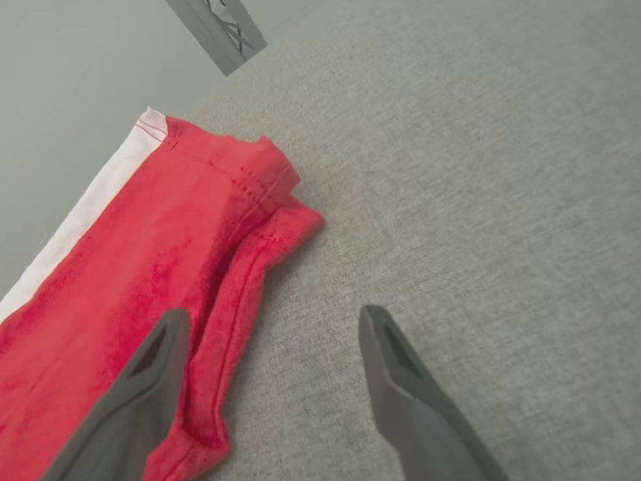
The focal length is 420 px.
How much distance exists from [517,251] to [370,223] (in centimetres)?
4.3

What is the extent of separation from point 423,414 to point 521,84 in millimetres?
111

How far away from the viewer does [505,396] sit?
0.295 ft

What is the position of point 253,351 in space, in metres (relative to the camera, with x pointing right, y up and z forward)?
(-0.021, -0.035, 0.129)

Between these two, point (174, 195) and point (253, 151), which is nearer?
point (253, 151)

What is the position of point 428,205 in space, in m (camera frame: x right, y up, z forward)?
(0.031, 0.010, 0.128)

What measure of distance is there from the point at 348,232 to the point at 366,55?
10.0cm

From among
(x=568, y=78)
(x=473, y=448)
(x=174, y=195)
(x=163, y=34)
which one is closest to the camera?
(x=473, y=448)

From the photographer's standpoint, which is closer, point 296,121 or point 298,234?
point 298,234

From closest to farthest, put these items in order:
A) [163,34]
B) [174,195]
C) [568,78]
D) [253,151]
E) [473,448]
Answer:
[473,448] → [568,78] → [253,151] → [174,195] → [163,34]

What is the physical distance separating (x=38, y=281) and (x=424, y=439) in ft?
0.741

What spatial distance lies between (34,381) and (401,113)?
183 millimetres

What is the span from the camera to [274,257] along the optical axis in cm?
14.4

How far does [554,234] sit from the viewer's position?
10.6cm

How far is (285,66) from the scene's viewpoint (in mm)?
240

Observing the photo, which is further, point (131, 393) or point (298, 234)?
point (298, 234)

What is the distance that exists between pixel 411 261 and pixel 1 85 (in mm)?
596

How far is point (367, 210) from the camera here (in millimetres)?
139

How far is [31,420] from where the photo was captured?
0.459ft

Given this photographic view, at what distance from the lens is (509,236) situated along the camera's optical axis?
111 mm

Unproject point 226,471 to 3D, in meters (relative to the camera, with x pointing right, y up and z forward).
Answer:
(-0.026, -0.064, 0.109)

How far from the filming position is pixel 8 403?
15.8 centimetres

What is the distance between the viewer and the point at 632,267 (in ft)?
0.310
